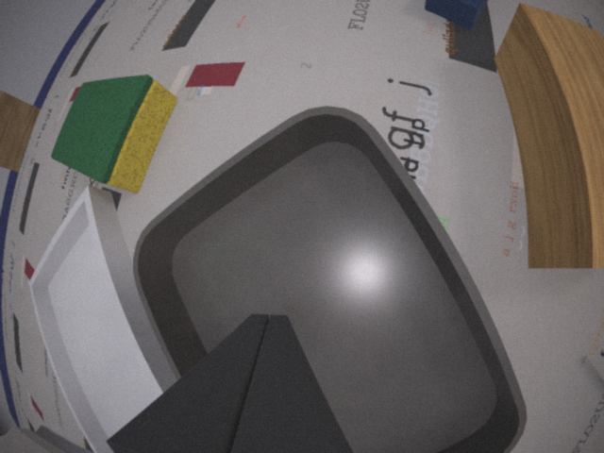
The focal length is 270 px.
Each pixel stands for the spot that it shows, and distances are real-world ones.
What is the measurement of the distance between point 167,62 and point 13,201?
0.348 meters

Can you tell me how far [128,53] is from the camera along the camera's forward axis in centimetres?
19.0

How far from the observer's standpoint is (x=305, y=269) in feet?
0.384

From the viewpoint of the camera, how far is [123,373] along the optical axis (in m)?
0.138

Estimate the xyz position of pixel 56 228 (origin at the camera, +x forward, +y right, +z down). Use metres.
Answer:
(0.183, -0.234, 0.002)

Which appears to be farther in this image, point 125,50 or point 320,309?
point 125,50

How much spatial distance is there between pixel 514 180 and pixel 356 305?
0.315 feet

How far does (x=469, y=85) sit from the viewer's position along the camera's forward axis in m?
0.110

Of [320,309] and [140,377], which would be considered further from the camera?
[140,377]

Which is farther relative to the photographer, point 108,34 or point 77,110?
point 108,34

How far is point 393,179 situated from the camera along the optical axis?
0.097 m

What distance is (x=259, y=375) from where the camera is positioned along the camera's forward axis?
0.189 feet

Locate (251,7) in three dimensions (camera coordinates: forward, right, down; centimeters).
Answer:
(15.5, -3.8, -16.5)

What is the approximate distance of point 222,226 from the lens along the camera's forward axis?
130 millimetres

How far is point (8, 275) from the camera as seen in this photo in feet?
0.742

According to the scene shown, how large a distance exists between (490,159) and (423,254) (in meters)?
0.058

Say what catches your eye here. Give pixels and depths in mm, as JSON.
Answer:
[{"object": "sponge", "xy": [115, 129], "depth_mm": 124}, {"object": "tray", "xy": [339, 286], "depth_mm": 112}, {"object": "block", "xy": [558, 134], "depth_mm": 66}]

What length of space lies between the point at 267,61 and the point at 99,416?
299mm
